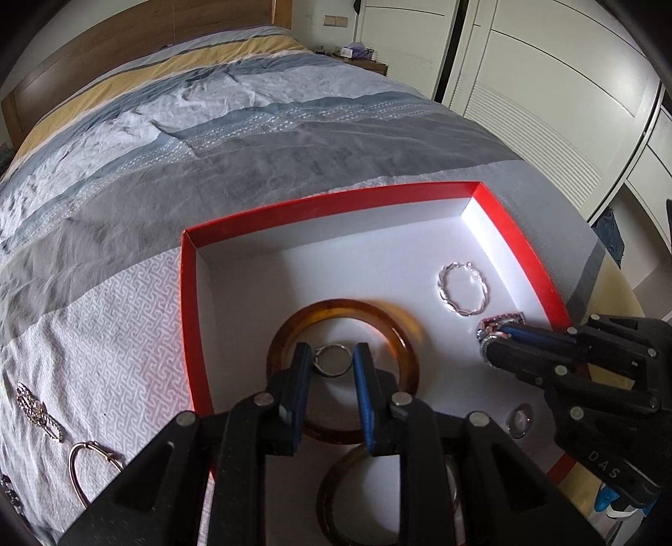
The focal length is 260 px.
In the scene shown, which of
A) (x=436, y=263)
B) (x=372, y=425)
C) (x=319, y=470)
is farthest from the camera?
(x=436, y=263)

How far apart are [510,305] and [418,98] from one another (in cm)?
46.0

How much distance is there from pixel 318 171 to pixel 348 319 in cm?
13.3

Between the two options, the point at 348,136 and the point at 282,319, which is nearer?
the point at 282,319

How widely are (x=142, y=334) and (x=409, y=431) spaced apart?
5.84 inches

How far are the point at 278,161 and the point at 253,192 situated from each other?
51 mm

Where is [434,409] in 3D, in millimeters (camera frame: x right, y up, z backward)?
(55, -68, -120)

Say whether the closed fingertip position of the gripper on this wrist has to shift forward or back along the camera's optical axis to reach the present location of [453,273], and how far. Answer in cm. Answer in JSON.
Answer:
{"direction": "forward", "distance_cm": 3.3}

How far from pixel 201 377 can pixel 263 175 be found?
0.170m

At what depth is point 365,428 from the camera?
0.075 metres

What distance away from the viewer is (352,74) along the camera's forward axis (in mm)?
481

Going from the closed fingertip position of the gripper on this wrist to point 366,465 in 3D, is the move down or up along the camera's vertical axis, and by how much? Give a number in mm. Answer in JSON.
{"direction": "down", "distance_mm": 54}

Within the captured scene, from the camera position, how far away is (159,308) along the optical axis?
0.430ft

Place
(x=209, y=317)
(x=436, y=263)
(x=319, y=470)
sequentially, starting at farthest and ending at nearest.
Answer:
(x=436, y=263) > (x=209, y=317) > (x=319, y=470)

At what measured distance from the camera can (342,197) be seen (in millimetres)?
140

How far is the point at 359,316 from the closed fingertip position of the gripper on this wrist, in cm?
2.3

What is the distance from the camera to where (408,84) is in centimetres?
108.2

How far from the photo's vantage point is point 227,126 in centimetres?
26.9

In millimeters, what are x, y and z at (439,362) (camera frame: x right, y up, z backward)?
(61, -45, -133)

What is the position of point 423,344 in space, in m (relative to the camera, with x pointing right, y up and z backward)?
(0.052, -0.035, -0.138)

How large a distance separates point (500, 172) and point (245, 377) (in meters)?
0.352

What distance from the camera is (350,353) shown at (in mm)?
128

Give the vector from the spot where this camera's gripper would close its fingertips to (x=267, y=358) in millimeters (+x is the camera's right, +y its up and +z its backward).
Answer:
(-31, -2, 13)

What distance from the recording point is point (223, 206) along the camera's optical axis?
178 mm

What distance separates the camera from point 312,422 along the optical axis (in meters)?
0.105

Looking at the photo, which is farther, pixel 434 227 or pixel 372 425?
pixel 434 227

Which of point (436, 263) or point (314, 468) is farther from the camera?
point (436, 263)
